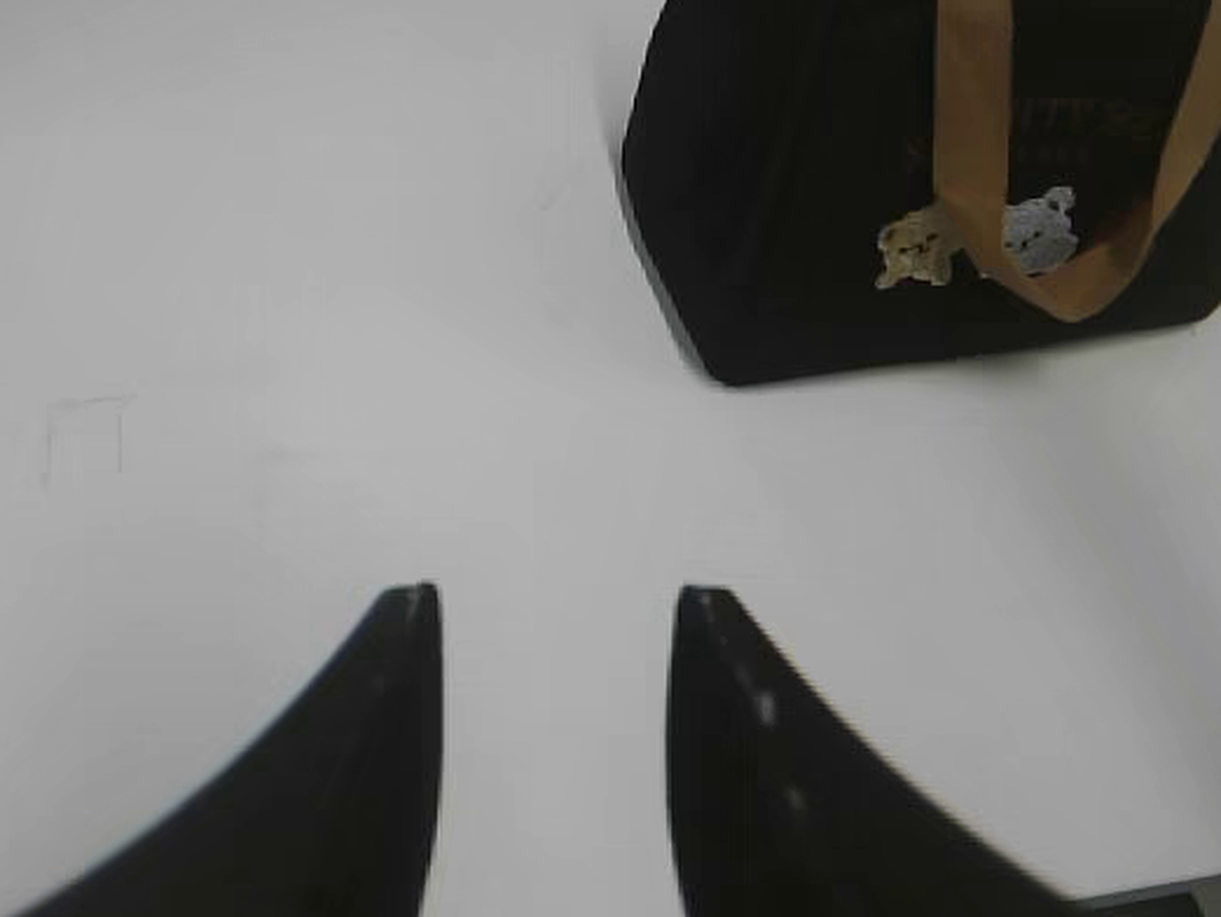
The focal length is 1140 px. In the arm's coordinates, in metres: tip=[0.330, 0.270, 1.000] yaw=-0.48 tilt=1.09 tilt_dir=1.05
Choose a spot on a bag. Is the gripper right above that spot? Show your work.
Bag: pixel (791, 143)
Going straight down, the gripper lands: below the picture
Error right in the picture ≈ 0.093 m
Error up in the picture ≈ 0.269 m
Picture right, in the arm's axes = (cos(yaw), sin(yaw)) = (cos(-0.48), sin(-0.48)) = (0.887, -0.462)
Picture up, in the arm's axes = (-sin(yaw), cos(yaw)) = (0.462, 0.887)
Move = error right × picture right + error up × picture up = 0.093 × (0.887, -0.462) + 0.269 × (0.462, 0.887) = (0.207, 0.196) m
New position = tip + move = (0.330, 0.270) + (0.207, 0.196) = (0.537, 0.466) m
Length of the move = √(0.207² + 0.196²) = 0.285 m
Lined up (within 0.02 m)? 0.285 ≥ 0.02, so no
